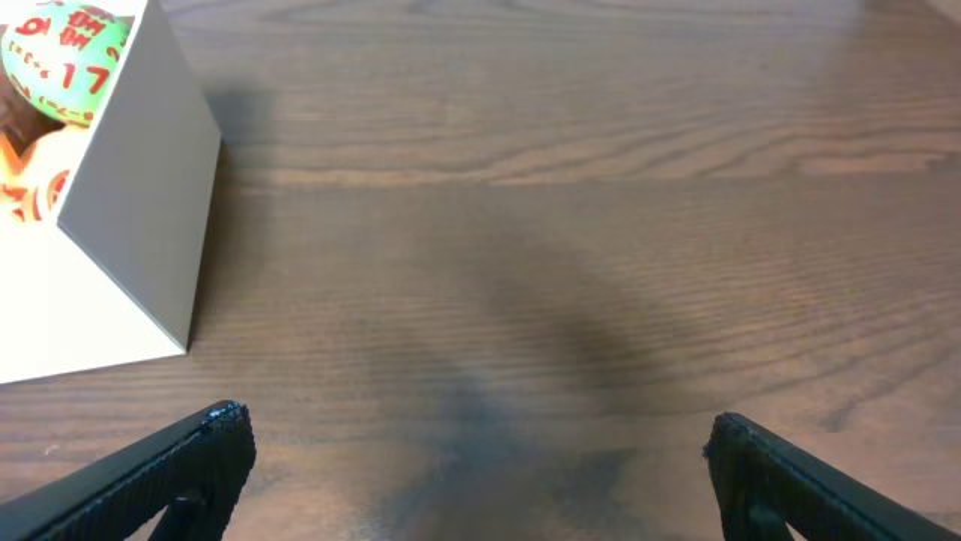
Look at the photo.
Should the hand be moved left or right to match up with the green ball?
left
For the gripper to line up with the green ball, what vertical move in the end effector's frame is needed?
70 millimetres up
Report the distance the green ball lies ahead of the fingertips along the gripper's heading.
approximately 192 millimetres
